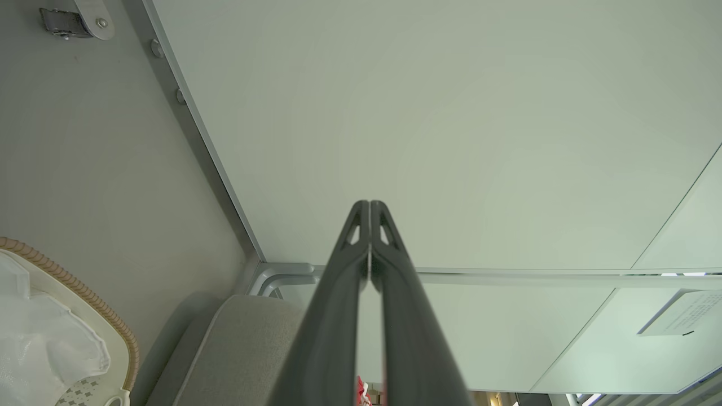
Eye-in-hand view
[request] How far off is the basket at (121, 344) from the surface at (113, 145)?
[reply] 34.5 cm
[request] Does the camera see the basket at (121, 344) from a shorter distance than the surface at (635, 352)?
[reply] yes
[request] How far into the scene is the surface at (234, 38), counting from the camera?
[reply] 50.0 cm
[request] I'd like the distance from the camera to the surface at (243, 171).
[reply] 68.4 cm
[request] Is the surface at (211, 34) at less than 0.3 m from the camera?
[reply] no
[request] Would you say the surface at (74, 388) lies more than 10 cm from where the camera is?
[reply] yes
